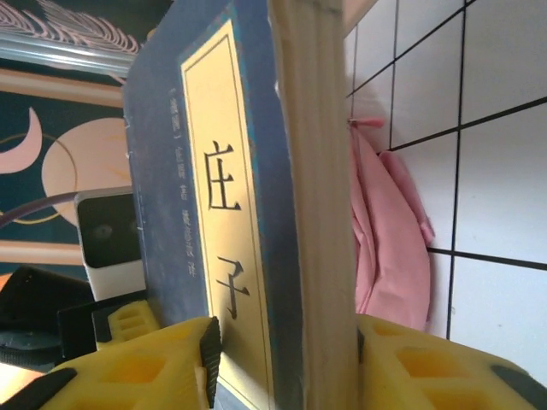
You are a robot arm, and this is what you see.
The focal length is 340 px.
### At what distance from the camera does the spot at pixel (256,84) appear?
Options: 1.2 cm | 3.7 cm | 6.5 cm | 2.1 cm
6.5 cm

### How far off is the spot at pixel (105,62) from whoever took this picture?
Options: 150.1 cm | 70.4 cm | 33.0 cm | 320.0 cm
70.4 cm

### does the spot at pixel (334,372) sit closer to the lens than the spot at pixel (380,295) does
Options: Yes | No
Yes

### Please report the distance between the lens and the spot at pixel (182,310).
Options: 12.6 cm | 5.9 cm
12.6 cm

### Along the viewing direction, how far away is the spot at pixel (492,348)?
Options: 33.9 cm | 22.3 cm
22.3 cm

